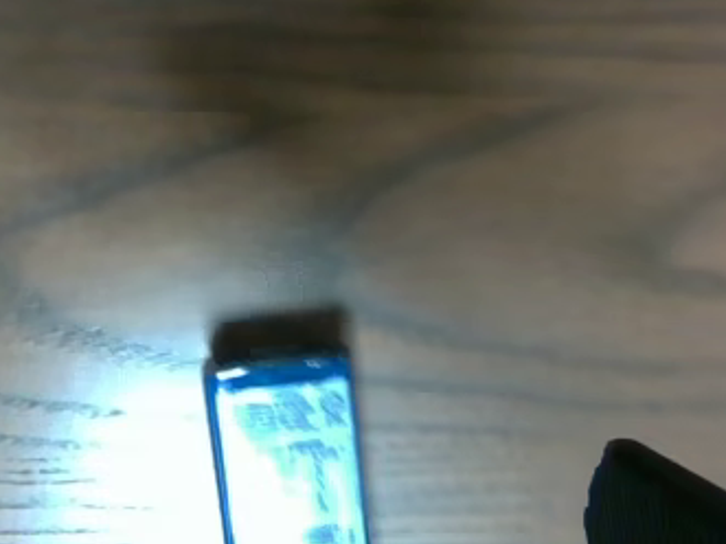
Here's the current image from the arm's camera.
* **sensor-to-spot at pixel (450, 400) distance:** 8.6 in
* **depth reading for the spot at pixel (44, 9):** 7.3 in
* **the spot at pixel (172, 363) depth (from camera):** 8.0 in
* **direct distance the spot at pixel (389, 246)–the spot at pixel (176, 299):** 2.5 in
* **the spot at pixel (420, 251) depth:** 8.3 in
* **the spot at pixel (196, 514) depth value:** 8.3 in
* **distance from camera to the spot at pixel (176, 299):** 7.9 in
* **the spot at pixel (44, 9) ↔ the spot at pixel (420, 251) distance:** 5.0 in
